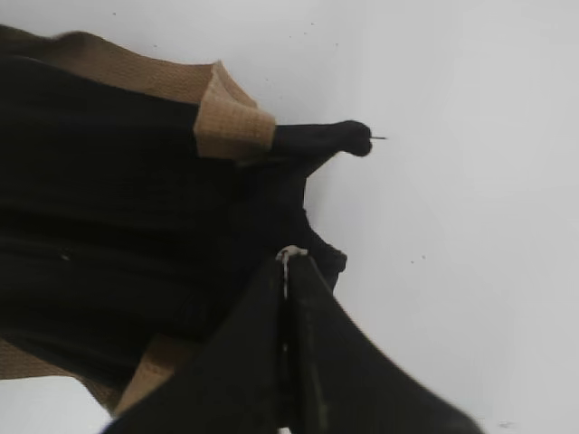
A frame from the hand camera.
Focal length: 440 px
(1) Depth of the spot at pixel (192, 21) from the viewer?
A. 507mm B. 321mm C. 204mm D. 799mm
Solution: B. 321mm
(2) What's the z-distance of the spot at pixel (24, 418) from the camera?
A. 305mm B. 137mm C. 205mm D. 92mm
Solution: A. 305mm
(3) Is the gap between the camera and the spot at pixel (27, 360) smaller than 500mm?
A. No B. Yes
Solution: B. Yes
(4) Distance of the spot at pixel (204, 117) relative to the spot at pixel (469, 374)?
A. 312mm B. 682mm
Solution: A. 312mm
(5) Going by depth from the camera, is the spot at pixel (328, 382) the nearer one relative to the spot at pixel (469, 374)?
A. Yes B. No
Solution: A. Yes
